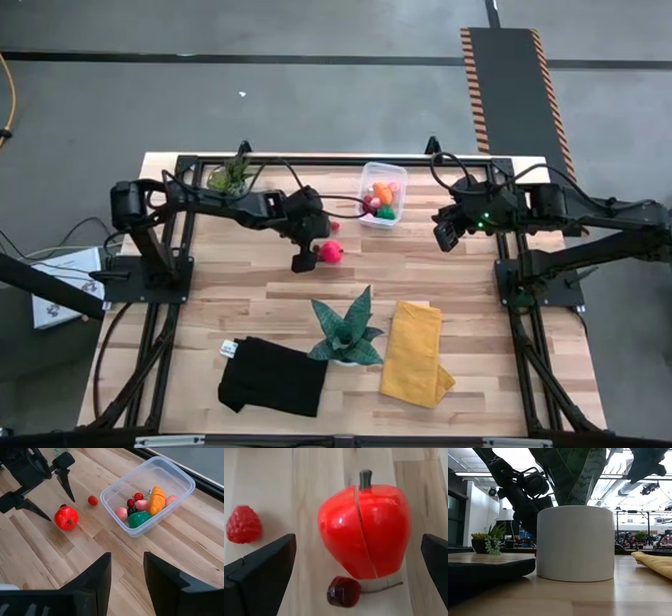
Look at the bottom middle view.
The red toy apple at (366, 532) measures 5.6 centimetres across.
